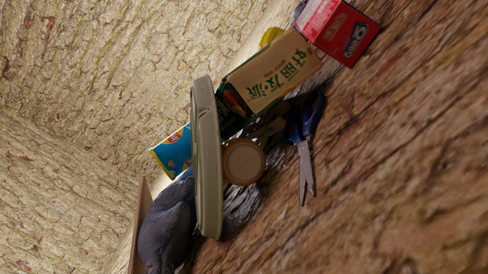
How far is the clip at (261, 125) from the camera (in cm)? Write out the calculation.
Opposite edges: (239, 138), (286, 101)
Real span ≈ 8.9 cm
Span in the image = sqrt((286 - 239)^2 + (138 - 101)^2) = 60 px
Focal length ≈ 350 px
Depth = focal length * real span / span in the image = 350 * 8.9 / 60 = 51.9 cm
